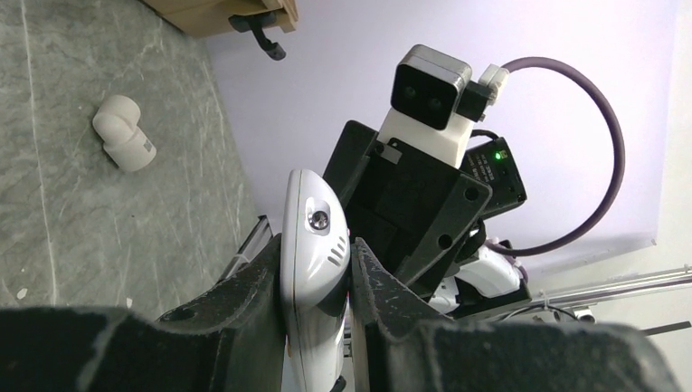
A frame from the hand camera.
Let me know whether the surface at x=227, y=262 is farther from the camera than 1000 mm. Reply YES or NO. NO
depth from camera for the surface at x=242, y=119 It's about 749 mm away.
is the surface at x=21, y=102 more distant from the lens than the surface at x=623, y=34
Reply YES or NO. NO
What is the distance between the camera and the surface at x=648, y=130? Roughly 787 mm.
Check: the surface at x=173, y=134 nearer than 200 mm to camera? Reply YES or NO. NO
From the camera, how far is the surface at x=261, y=262? Its depth is about 111 mm.
How far is the surface at x=21, y=102 located from the surface at x=648, y=130? ~988 mm
Work out how far the surface at x=173, y=134 is from the surface at x=261, y=262. Approximately 451 mm.
